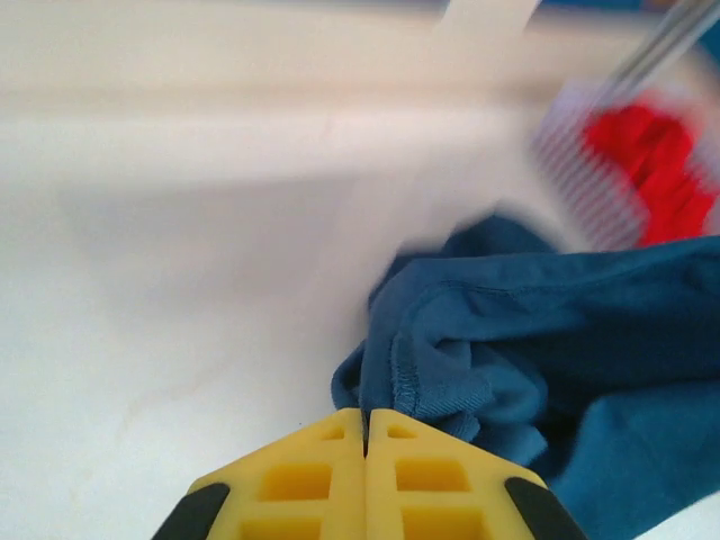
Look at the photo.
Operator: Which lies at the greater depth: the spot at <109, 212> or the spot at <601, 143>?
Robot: The spot at <601, 143>
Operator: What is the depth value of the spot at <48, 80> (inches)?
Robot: 15.3 inches
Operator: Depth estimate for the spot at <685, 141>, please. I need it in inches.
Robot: 24.9 inches
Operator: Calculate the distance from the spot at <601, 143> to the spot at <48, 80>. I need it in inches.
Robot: 22.4 inches
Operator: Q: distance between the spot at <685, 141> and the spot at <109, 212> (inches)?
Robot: 29.3 inches
